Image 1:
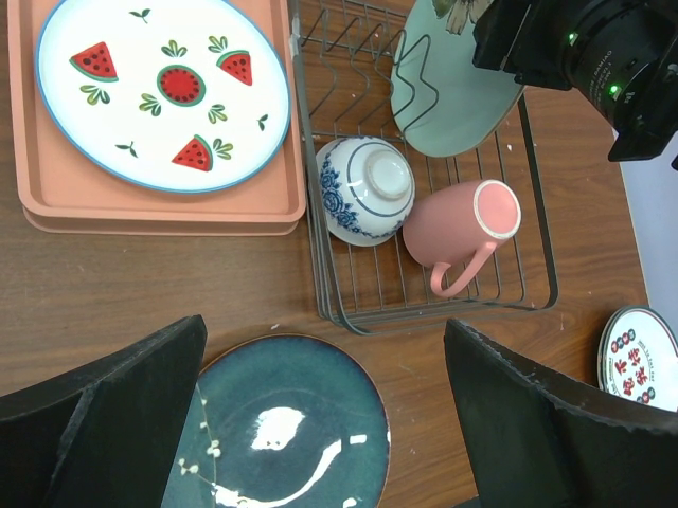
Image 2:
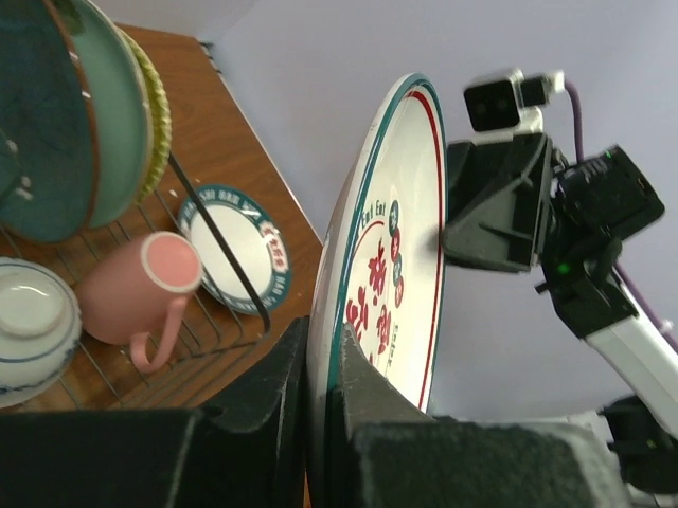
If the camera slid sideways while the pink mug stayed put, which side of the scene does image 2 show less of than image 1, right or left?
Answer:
left
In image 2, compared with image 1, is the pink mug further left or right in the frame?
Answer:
left
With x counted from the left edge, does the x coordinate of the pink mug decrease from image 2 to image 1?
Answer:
no
